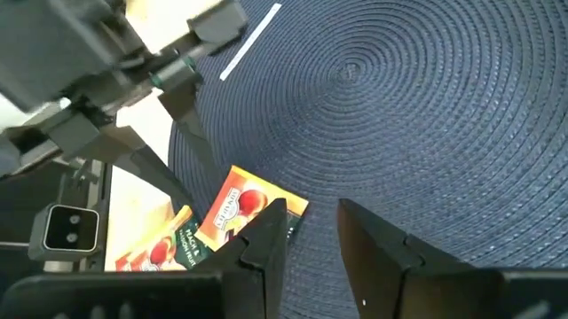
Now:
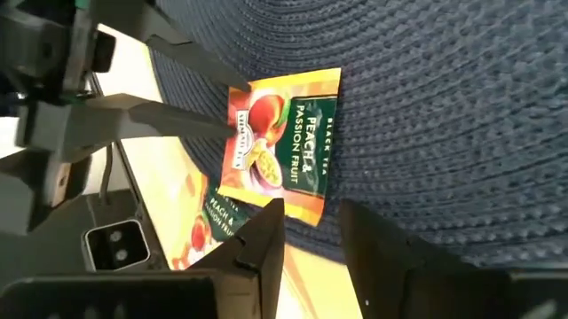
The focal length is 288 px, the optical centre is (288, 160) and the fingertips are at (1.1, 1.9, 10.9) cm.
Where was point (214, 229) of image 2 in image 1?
[179, 252]
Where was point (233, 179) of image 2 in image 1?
[211, 231]
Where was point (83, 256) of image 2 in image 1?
[39, 225]
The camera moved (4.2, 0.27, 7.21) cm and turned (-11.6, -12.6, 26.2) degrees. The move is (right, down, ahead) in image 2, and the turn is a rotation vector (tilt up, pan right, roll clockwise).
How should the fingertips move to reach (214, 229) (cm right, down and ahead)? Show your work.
In image 1: (179, 252)
Lens distortion: small
With the camera's turn undone = (179, 252) rotated by (11.6, 12.6, -26.2) degrees = (282, 211)
Disparity in x = 282 - 214 = 68 px
Pixels from centre = 282 - 288 = -6 px
Depth = (focal length * move right - pixels from centre * move ahead) / disparity = (288 * 4.2 - (-6) * 7.21) / 68 = (1209.6 - (-43.26)) / 68 = 1252.86 / 68 = 18.4 cm
Right of the camera = (x - centre x) * depth / focal length = (214 - 288) * 18.4 / 288 = -4.7 cm
Down from the camera = (y - centre y) * depth / focal length = (229 - 160) * 18.4 / 288 = 4.4 cm
Offset = (right, down, depth) - fingertips = (-4.7, 4.4, 18.4) - (1.1, 1.9, 10.9) = (-5.8, 2.5, 7.5) cm
Would closing now pinch that exact spot? no
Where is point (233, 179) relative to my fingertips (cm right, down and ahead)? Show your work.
In image 1: (211, 231)
Lens distortion: small
With the camera's turn undone = (211, 231) rotated by (11.6, 12.6, -26.2) degrees = (300, 183)
Disparity in x = 300 - 233 = 67 px
Pixels from centre = 300 - 288 = 12 px
Depth = (focal length * move right - pixels from centre * move ahead) / disparity = (288 * 4.2 - 12 * 7.21) / 67 = (1209.6 - 86.52) / 67 = 1123.08 / 67 = 16.8 cm
Right of the camera = (x - centre x) * depth / focal length = (233 - 288) * 16.8 / 288 = -3.2 cm
Down from the camera = (y - centre y) * depth / focal length = (179 - 160) * 16.8 / 288 = 1.1 cm
Offset = (right, down, depth) - fingertips = (-3.2, 1.1, 16.8) - (1.1, 1.9, 10.9) = (-4.3, -0.8, 5.9) cm
Would closing now pinch that exact spot? no
